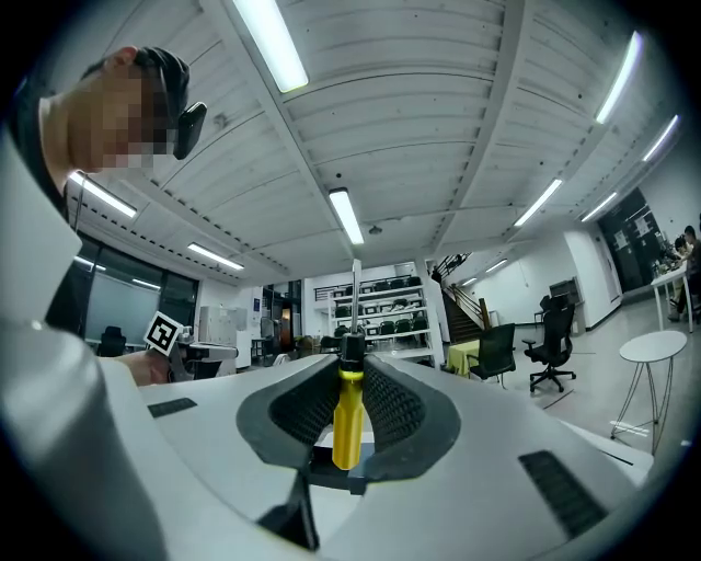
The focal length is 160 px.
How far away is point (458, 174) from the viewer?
181.3cm

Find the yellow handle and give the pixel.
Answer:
(346, 416)

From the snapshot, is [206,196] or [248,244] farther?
[248,244]

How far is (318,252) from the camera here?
12.183 feet

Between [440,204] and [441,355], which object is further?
[441,355]

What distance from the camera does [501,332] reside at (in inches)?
59.18

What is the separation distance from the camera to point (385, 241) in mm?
3487

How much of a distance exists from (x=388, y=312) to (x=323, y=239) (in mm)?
1918

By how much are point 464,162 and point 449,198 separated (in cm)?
70.0

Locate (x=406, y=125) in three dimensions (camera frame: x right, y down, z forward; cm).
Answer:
(53.6, -146.2, 124.7)

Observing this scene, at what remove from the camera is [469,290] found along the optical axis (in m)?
5.191

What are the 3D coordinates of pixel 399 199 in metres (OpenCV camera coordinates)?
(0.706, -1.125, 2.305)

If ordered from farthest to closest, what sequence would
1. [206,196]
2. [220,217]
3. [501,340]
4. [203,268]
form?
1. [203,268]
2. [220,217]
3. [206,196]
4. [501,340]

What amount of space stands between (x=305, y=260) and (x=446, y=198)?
3.294 meters

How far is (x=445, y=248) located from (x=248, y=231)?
13.994 ft

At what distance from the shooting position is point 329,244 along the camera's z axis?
342.6cm

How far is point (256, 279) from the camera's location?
4.652m

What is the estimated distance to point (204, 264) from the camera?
3567mm
